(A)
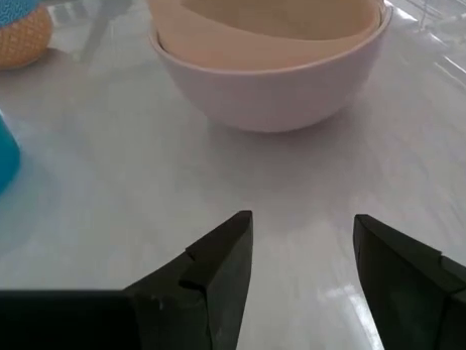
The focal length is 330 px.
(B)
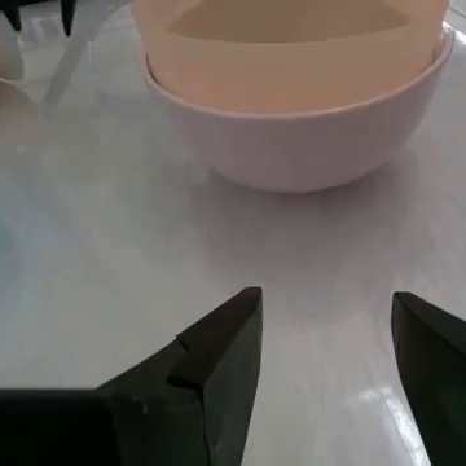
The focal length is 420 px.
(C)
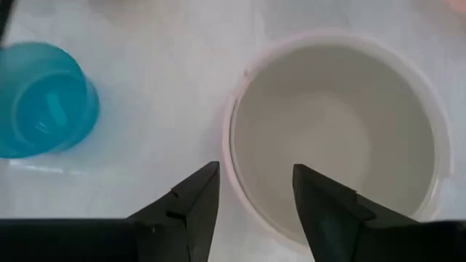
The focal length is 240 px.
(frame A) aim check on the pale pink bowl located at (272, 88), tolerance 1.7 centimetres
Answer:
no
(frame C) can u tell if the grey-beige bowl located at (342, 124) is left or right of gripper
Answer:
right
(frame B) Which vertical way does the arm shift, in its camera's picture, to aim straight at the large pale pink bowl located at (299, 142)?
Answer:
up
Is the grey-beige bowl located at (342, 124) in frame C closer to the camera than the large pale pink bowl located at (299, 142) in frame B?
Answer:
no
